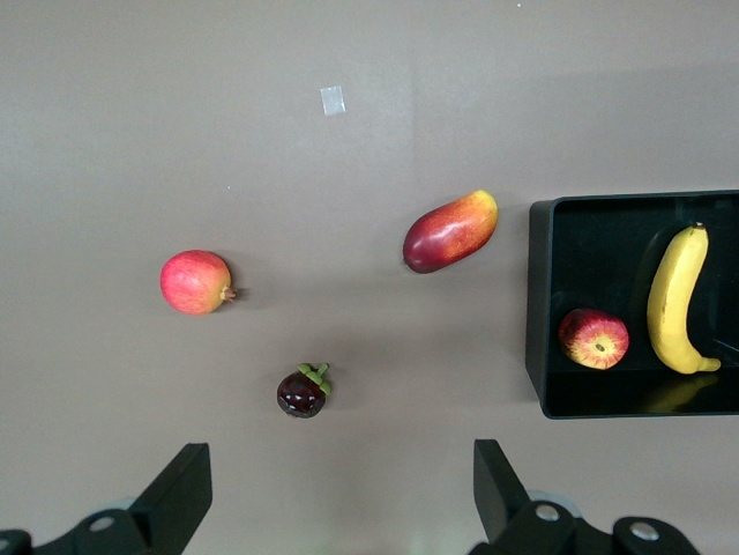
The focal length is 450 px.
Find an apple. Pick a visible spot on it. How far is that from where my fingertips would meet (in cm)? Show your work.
Where the fingertips would meet: at (345, 452), depth ≈ 16.4 cm
Apple: at (594, 338), depth ≈ 50.5 cm
Ahead = object depth − fingertip depth = 50.5 − 16.4 = 34.1 cm
Right of the fingertips ≈ 26.1 cm
Down from the fingertips ≈ 0.1 cm
Total distance = √(ahead² + right² + down²) = √(34.1² + 26.1² + 0.1²) = 42.9 cm
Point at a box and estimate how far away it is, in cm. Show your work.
Location: (596, 248)
Edge pixels: (632, 194), (632, 415)
Apparent size = 415 − 194 = 221 px
Actual size ≈ 25.2 cm
Depth = focal length × actual size ÷ apparent size = 450 × 25.2 ÷ 221 = 51.3 cm
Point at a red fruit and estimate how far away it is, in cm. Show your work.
Location: (196, 278)
Edge pixels: (162, 293), (228, 271)
Apparent size = √((228 − 162)² + (293 − 271)²) = 70 px
Actual size ≈ 7.6 cm
Depth = focal length × actual size ÷ apparent size = 450 × 7.6 ÷ 70 = 48.9 cm
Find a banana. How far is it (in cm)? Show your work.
Location: (673, 283)
Edge pixels: (673, 237), (686, 374)
Apparent size = √((686 − 673)² + (374 − 237)²) = 138 px
Actual size ≈ 16.5 cm
Depth = focal length × actual size ÷ apparent size = 450 × 16.5 ÷ 138 = 53.8 cm
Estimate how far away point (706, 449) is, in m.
0.598
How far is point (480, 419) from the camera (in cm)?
60.0
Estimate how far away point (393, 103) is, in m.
0.512
